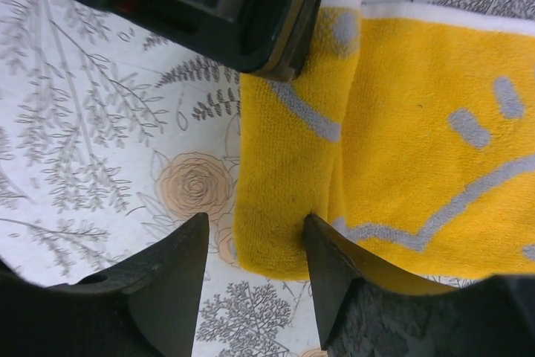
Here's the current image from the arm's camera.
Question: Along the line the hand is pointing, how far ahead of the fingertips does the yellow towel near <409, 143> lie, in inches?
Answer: 1.2 in forward.

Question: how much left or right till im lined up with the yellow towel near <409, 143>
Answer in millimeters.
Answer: Maybe 72 mm to the right.

